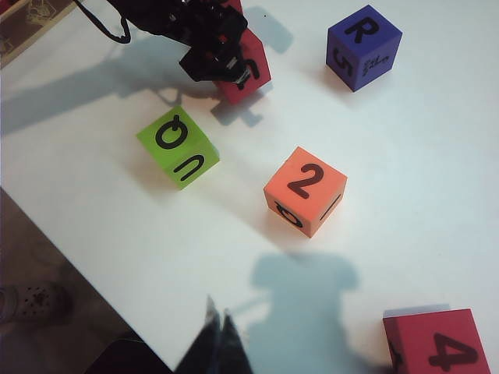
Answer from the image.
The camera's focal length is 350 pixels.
Input: Were the wrist camera rolled upside down about its lens axis, would the lime-green foam cube at 174,139 show up to the left or right of the orange block at 306,188?
Output: Right.
Input: If you average the pixel positions of the orange block at 306,188 and the lime-green foam cube at 174,139, is the result to the right or left of the orange block at 306,188?
Output: Left.
